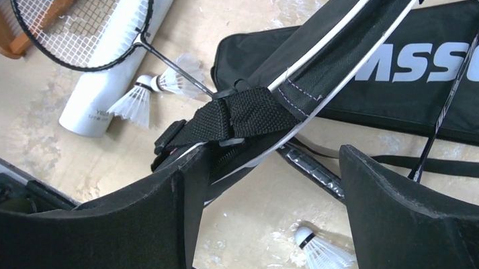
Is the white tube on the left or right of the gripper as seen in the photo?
Hmm, left.
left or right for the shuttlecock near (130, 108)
Left!
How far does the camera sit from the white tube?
About 429 millimetres.
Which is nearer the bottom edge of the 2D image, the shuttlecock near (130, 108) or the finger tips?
The finger tips are nearer the bottom of the 2D image than the shuttlecock near (130, 108).
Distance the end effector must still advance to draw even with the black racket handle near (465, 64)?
184 millimetres more.
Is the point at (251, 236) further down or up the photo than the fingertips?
In the photo, the point at (251, 236) appears further down.
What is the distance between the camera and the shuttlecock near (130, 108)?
About 428 millimetres from the camera.
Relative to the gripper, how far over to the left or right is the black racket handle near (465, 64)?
224 millimetres to the right, more or less.
